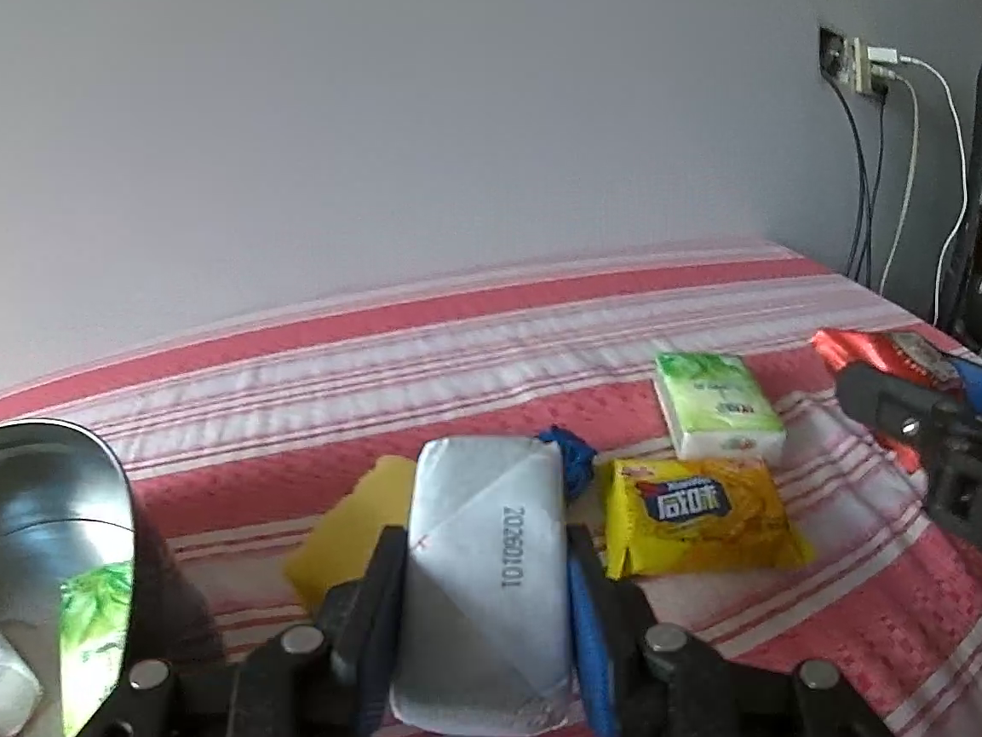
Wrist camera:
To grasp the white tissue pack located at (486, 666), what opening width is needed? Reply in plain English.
Close to 3.2cm.
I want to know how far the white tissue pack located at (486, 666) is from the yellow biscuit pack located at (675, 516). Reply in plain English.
They're about 11.5cm apart.
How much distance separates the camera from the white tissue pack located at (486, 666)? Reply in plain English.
Its depth is about 8.6cm.
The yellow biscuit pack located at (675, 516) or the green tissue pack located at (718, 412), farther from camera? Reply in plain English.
The green tissue pack.
